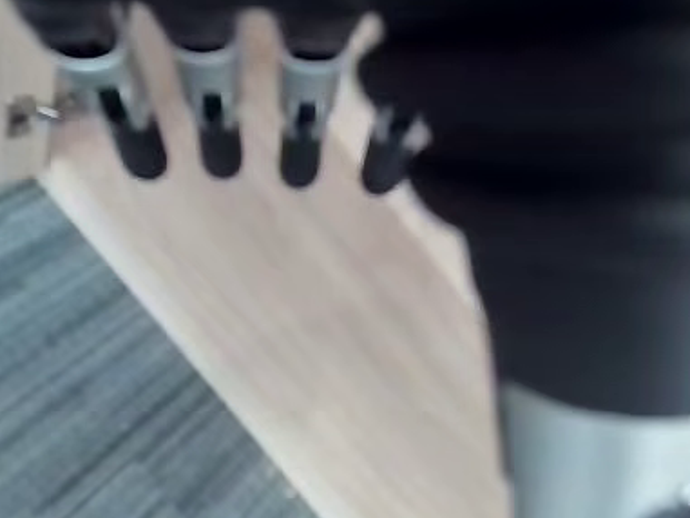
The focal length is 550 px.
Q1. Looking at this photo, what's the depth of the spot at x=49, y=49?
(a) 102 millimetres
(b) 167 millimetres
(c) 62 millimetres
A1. a

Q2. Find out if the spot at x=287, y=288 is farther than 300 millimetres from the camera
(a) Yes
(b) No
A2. a

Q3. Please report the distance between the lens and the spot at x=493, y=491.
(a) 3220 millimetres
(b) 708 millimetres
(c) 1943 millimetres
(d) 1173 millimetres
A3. b

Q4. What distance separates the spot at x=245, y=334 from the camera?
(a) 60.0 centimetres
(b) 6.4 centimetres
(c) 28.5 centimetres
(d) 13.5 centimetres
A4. a

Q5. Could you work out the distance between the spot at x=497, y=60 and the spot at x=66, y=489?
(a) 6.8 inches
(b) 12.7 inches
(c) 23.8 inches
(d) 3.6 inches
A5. c

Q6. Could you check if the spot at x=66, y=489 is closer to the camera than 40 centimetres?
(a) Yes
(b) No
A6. b

